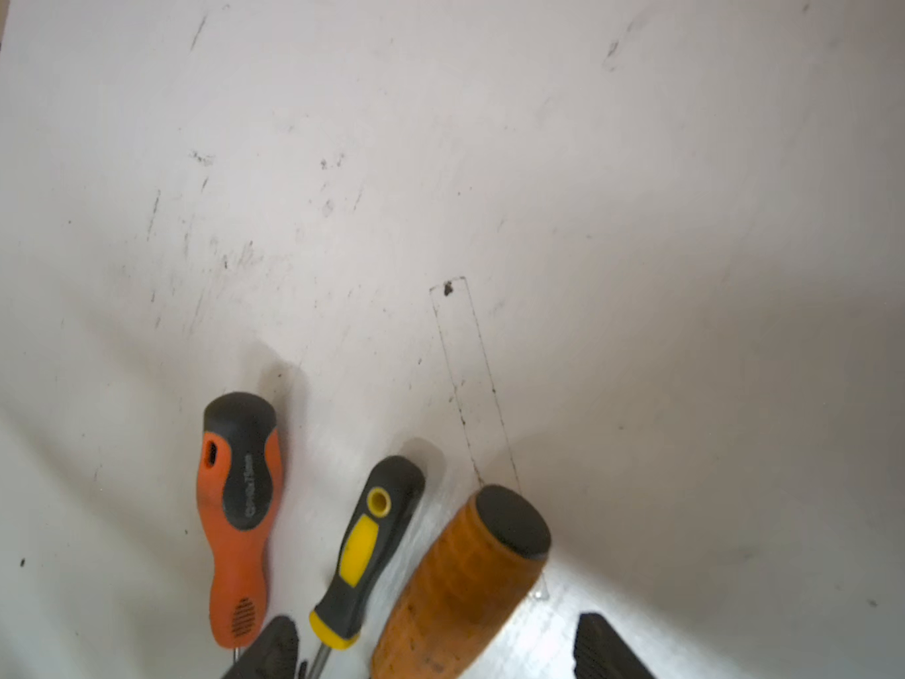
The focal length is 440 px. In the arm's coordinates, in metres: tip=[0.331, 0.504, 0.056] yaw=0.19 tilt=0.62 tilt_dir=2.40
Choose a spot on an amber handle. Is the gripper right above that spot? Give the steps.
Amber handle: at (458, 597)
Where the gripper would land: (454, 609)
Offset right in the picture ≈ 0.001 m
Offset up in the picture ≈ 0.003 m
Picture right, in the arm's axes = (cos(yaw), sin(yaw)) = (cos(0.19), sin(0.19)) = (0.982, 0.189)
Picture up, in the arm's axes = (-sin(yaw), cos(yaw)) = (-0.189, 0.982)
Move = offset right × picture right + offset up × picture up = 0.001 × (0.982, 0.189) + 0.003 × (-0.189, 0.982) = (0.000, 0.003) m
New position = tip + move = (0.331, 0.504) + (0.000, 0.003) = (0.331, 0.507) m
Distance to move = √(0.000² + 0.003²) = 0.003 m
Lined up (within 0.02 m)? 0.003 < 0.02, so yes
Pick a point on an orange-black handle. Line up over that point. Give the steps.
Orange-black handle: at (236, 524)
Where the gripper would land: (454, 609)
Offset right in the picture ≈ -0.078 m
Offset up in the picture ≈ 0.010 m
Picture right, in the arm's axes = (cos(yaw), sin(yaw)) = (cos(0.19), sin(0.19)) = (0.982, 0.189)
Picture up, in the arm's axes = (-sin(yaw), cos(yaw)) = (-0.189, 0.982)
Move = offset right × picture right + offset up × picture up = -0.078 × (0.982, 0.189) + 0.010 × (-0.189, 0.982) = (-0.078, -0.005) m
New position = tip + move = (0.331, 0.504) + (-0.078, -0.005) = (0.253, 0.499) m
Distance to move = √((-0.078)² + (-0.005)²) = 0.078 m
Already lined up (within 0.02 m)? 0.078 ≥ 0.02, so no
